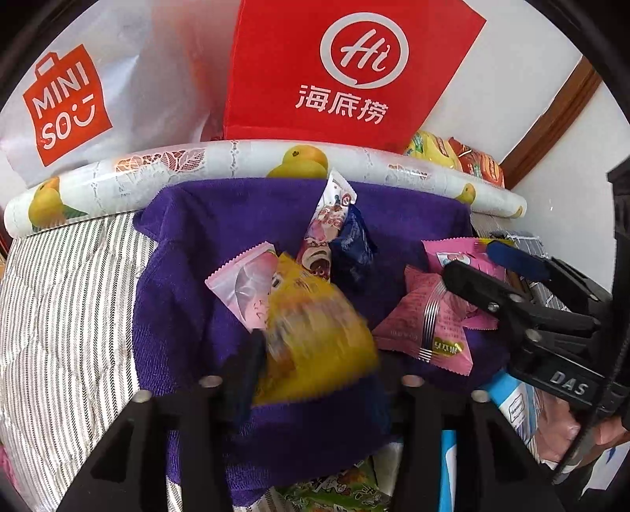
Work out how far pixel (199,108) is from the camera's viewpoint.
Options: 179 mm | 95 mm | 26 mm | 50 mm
179 mm
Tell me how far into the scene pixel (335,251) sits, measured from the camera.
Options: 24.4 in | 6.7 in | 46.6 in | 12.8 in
6.7 in
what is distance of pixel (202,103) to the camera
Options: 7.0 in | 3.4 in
7.0 in
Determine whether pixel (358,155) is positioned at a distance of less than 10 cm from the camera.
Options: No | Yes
No
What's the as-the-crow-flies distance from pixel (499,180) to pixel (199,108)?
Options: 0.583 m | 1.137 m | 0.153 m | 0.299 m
0.583 m
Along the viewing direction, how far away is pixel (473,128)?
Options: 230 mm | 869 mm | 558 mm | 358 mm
358 mm
